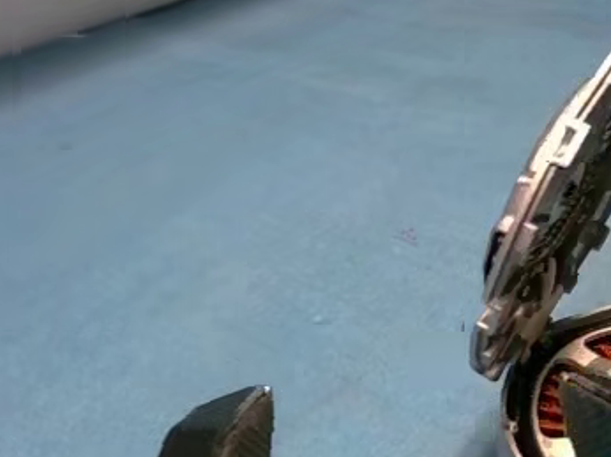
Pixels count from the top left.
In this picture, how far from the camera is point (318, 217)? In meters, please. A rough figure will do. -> 0.32 meters.
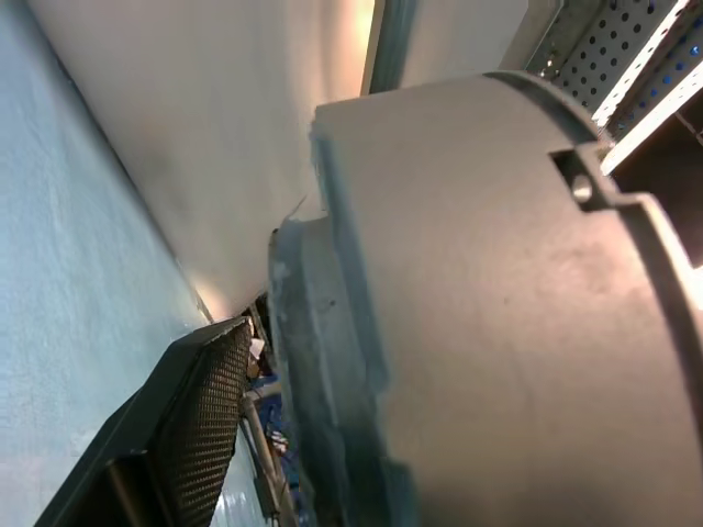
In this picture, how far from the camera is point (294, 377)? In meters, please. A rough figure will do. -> 0.07 meters.
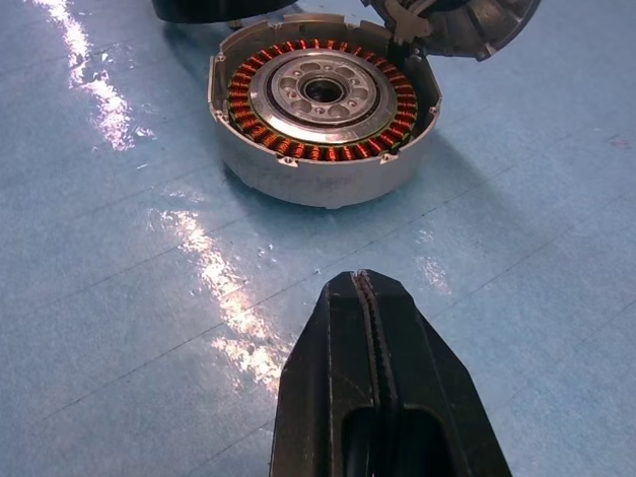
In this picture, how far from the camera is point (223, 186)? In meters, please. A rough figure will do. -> 0.17 meters.
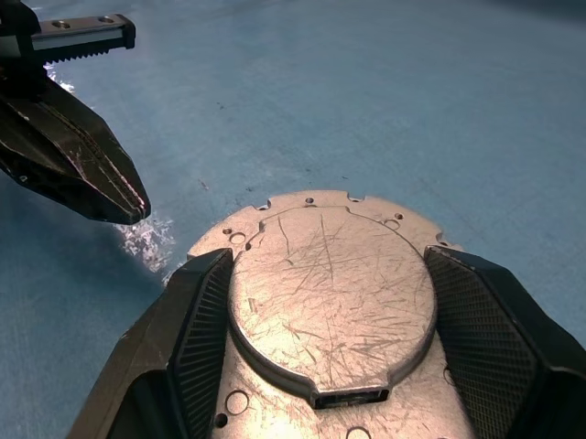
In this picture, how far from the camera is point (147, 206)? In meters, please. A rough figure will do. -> 0.13 meters.
